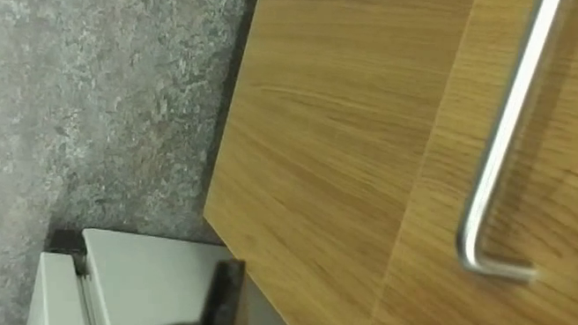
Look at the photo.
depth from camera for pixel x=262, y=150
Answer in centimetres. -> 68.4 cm.
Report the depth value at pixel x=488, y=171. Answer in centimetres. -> I'd estimate 20.0 cm.
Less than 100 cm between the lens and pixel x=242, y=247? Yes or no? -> yes
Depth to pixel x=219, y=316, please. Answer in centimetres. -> Looks like 12.7 cm.
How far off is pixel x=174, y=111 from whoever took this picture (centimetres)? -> Estimated at 91.7 cm.
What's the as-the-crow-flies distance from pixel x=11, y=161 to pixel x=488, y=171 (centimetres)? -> Roughly 80.2 cm.
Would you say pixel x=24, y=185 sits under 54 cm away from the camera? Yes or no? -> no
